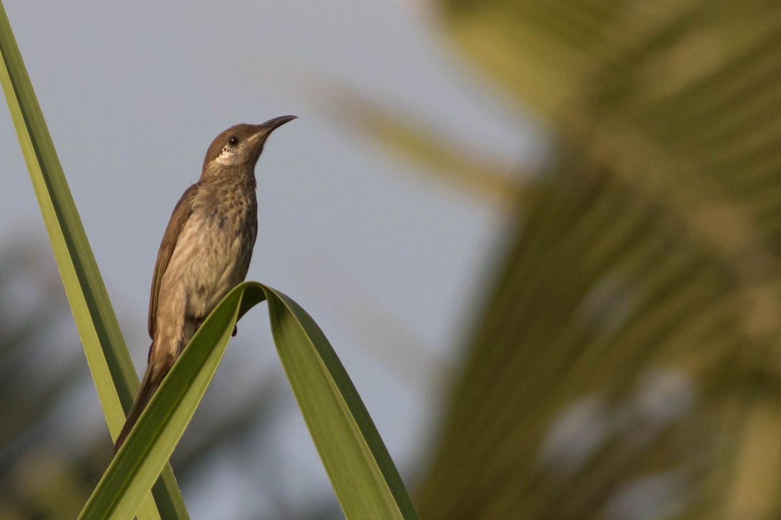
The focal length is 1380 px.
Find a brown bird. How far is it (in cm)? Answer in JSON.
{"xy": [203, 251], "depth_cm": 77.2}
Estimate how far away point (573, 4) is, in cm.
54.7
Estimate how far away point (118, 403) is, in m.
0.441
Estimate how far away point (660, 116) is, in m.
0.516
